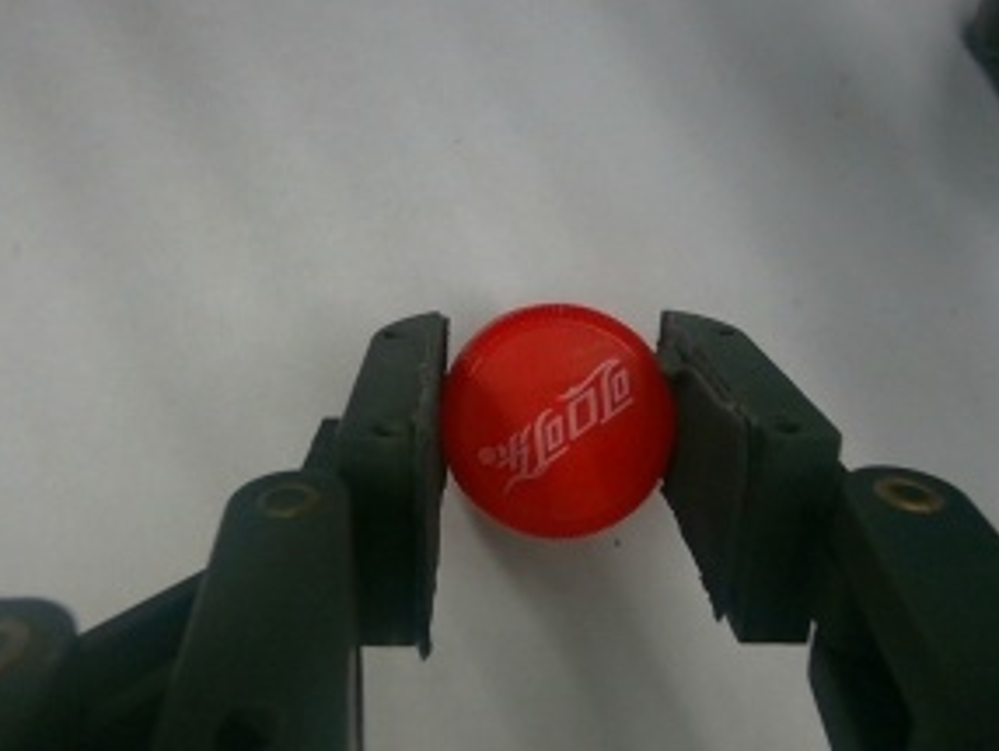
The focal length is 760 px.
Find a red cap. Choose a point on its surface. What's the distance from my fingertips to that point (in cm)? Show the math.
Where the fingertips would meet: pixel (544, 375), depth ≈ 11.2 cm
Red cap: pixel (557, 420), depth ≈ 9.0 cm
Ahead = object depth − fingertip depth = 9.0 − 11.2 = -2.2 cm
Right of the fingertips ≈ 0.0 cm
Down from the fingertips ≈ 0.4 cm
Distance = √(ahead² + right² + down²) = √((-2.2)² + 0.0² + 0.4²) = 2.2 cm
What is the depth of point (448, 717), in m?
0.112
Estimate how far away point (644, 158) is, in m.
0.123
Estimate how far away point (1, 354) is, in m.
0.125
